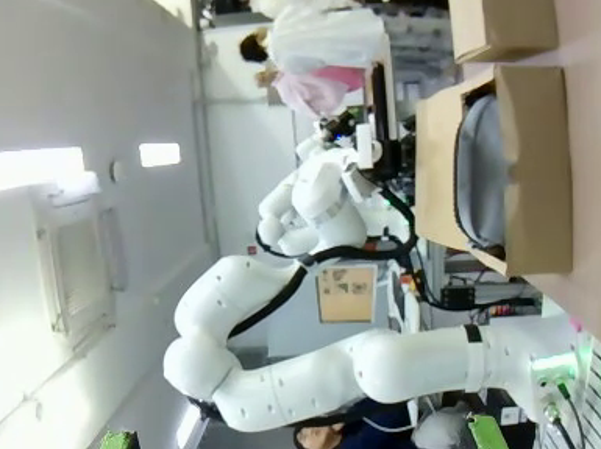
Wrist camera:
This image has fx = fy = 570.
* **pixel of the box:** (539, 240)
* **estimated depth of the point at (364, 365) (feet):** 3
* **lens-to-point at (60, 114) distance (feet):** 10
